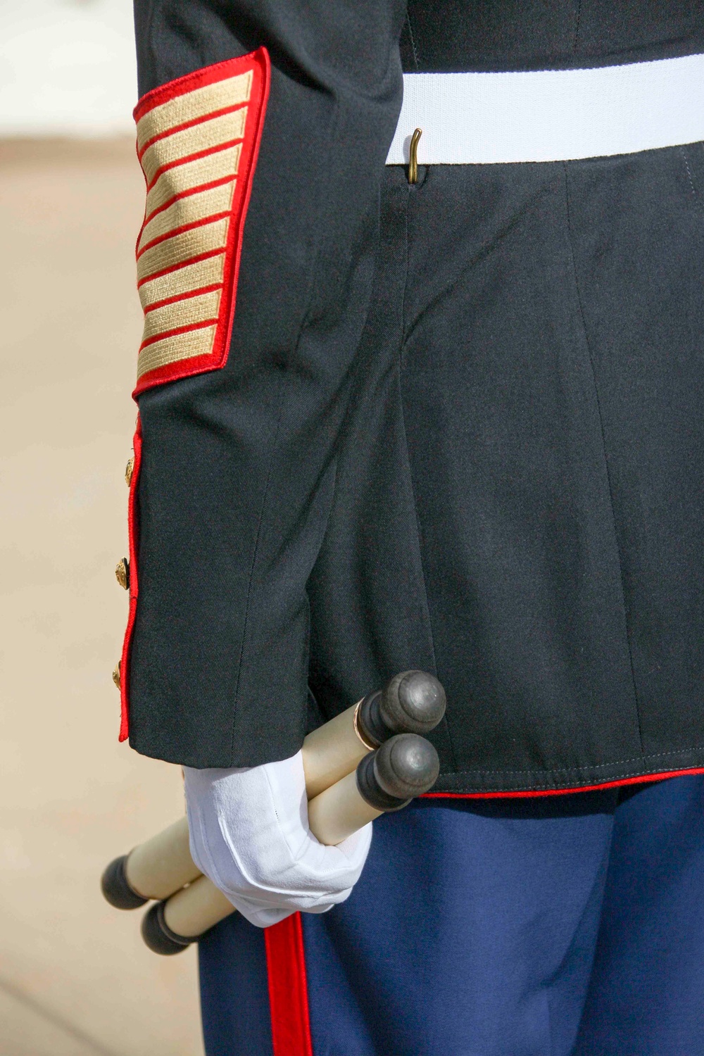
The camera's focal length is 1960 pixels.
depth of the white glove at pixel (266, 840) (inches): 40.3
